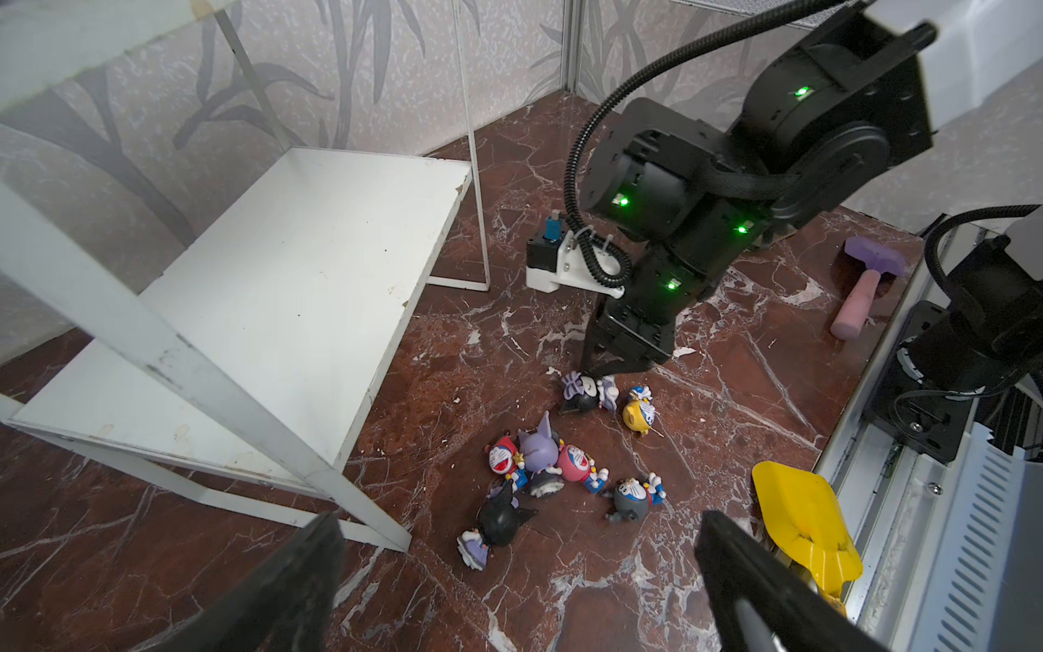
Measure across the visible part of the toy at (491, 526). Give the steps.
True size ≈ 3.3 cm
Edge pixels: (478, 514), (509, 542)
Size in pixels = sqrt((509 - 478)^2 + (542 - 514)^2) = 42 px
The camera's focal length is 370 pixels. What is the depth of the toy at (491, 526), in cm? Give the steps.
Depth = focal length * true size / size in pixels = 370 * 3.3 / 42 = 29.1 cm
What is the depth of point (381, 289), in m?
0.26
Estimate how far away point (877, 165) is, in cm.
18.8
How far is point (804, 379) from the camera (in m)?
0.40
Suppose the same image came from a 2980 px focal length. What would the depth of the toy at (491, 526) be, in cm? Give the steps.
Depth = focal length * true size / size in pixels = 2980 * 3.3 / 42 = 234.1 cm
